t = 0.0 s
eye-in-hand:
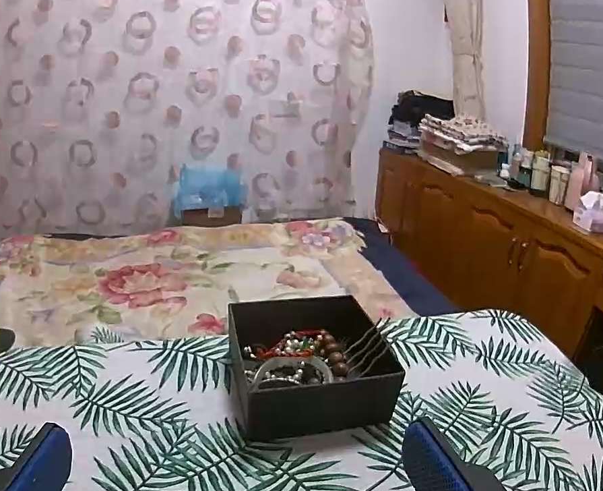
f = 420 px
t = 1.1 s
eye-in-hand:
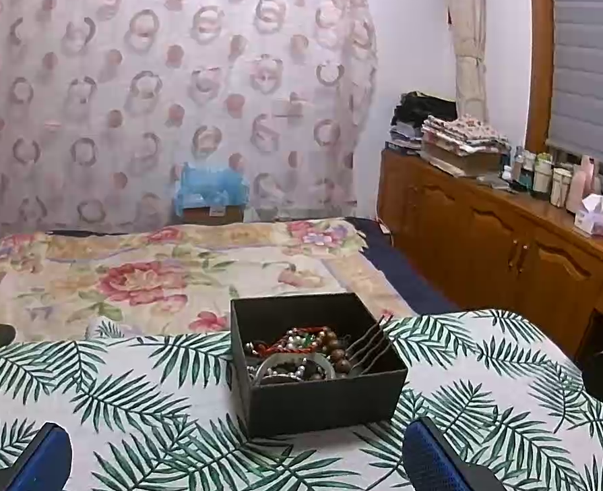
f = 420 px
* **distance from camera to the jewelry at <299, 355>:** 0.36 m.
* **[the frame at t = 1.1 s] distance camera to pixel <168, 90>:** 1.92 m.
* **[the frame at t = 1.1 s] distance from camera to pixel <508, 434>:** 0.32 m.
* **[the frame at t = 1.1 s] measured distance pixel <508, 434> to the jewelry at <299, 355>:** 0.21 m.
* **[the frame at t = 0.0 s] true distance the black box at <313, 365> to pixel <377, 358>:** 0.06 m.
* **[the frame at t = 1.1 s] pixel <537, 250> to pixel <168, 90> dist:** 1.80 m.
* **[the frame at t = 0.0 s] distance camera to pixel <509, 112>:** 1.89 m.
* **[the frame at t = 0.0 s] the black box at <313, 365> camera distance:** 0.35 m.
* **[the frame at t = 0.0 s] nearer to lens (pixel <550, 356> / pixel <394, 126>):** Pixel <550, 356>.
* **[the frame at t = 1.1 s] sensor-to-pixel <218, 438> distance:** 0.30 m.
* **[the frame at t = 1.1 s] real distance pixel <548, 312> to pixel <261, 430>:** 1.35 m.
